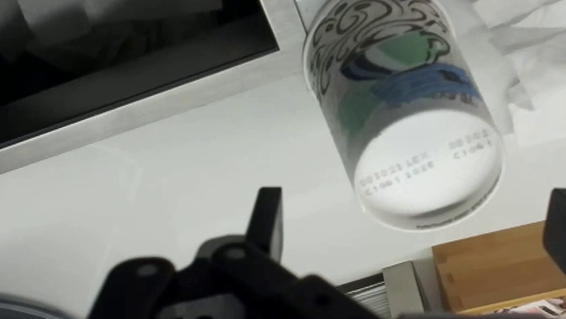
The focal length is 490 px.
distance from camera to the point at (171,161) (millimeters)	325
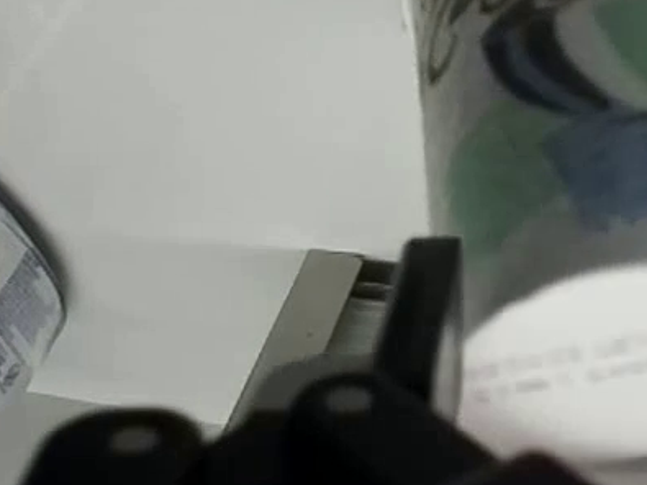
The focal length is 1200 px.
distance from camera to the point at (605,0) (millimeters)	192
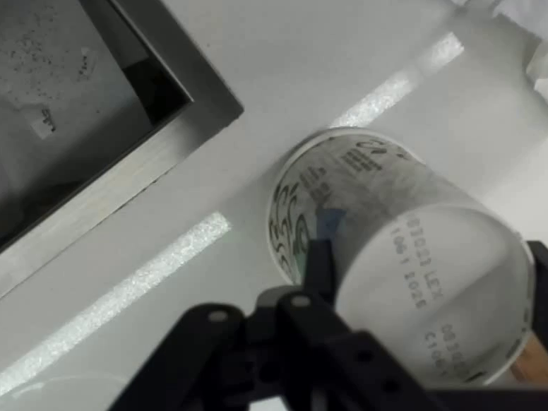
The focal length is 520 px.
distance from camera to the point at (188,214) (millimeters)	257
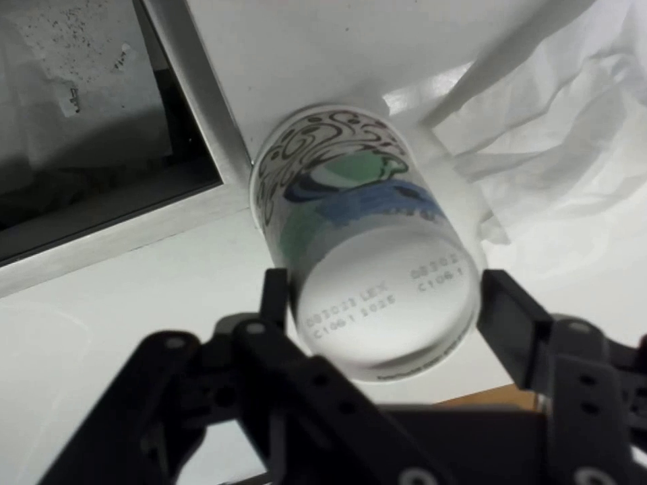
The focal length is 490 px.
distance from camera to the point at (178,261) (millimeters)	268
